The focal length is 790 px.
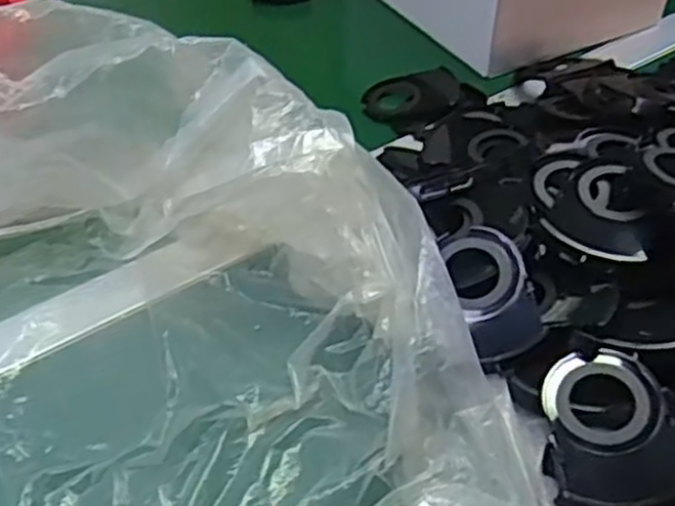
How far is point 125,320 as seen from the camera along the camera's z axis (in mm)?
464

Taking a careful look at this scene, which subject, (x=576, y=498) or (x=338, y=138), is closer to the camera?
(x=576, y=498)

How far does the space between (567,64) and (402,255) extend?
0.307 meters

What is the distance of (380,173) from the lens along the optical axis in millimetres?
475

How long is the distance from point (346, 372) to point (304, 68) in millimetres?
424

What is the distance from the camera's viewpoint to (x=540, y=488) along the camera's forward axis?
0.379 metres

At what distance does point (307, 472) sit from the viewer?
0.392 m

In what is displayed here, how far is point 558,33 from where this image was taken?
0.673 metres

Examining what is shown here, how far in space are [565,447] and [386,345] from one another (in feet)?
0.316

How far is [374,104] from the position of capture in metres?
0.632

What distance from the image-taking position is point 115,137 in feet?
1.568

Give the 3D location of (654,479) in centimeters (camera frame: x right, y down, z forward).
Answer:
(14.1, 10.2, 36.5)

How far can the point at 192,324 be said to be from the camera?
1.478ft

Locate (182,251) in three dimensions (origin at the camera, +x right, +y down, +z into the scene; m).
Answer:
(-0.099, -0.001, 0.498)

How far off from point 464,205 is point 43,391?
26.4 cm

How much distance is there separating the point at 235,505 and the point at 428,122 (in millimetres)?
337

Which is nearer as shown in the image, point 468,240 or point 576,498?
point 576,498

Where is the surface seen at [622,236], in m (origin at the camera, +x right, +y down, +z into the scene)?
(0.154, -0.009, 0.443)

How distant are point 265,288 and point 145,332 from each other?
77 millimetres

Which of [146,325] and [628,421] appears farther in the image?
[146,325]

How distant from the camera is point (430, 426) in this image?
0.397 m
